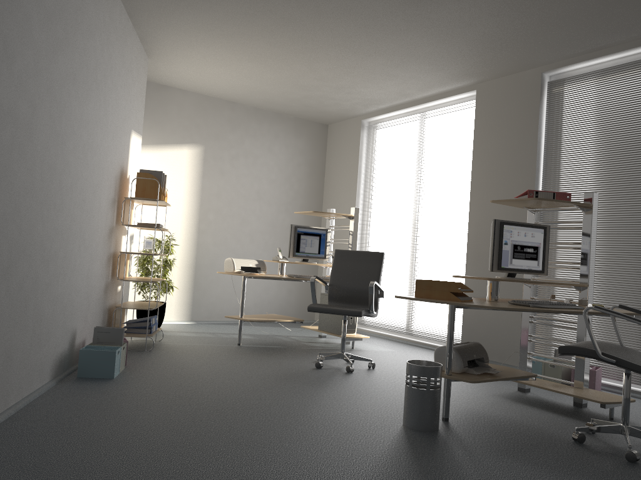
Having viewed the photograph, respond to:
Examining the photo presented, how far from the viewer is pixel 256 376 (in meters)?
4.28

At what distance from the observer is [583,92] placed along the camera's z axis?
17.0 feet

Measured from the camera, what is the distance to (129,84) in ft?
17.1

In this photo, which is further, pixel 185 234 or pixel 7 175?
pixel 185 234

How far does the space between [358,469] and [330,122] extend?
21.0 ft

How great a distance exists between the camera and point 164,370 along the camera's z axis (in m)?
4.27

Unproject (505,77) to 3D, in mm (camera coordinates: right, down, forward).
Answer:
(1937, -1701, 5813)

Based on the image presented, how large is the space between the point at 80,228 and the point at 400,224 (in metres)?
4.24

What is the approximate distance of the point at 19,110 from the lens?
9.16 ft

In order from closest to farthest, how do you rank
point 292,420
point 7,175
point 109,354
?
point 7,175 → point 292,420 → point 109,354

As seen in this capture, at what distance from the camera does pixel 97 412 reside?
10.1 feet

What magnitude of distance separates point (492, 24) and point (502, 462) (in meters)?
3.50

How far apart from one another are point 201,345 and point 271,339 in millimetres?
995

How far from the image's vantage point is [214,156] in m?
7.36

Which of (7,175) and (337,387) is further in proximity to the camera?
(337,387)

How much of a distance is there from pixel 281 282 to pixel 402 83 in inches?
130

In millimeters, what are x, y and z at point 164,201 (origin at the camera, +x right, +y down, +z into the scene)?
(-1450, -359, 5176)

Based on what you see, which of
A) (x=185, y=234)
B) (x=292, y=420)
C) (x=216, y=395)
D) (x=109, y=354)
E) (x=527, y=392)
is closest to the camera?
(x=292, y=420)

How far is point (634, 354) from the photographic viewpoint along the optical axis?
316cm

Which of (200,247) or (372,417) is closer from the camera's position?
(372,417)

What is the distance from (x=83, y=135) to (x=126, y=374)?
1.74m

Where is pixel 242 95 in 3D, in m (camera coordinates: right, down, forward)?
(-1.01, -1.87, 7.18)

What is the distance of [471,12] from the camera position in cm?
444
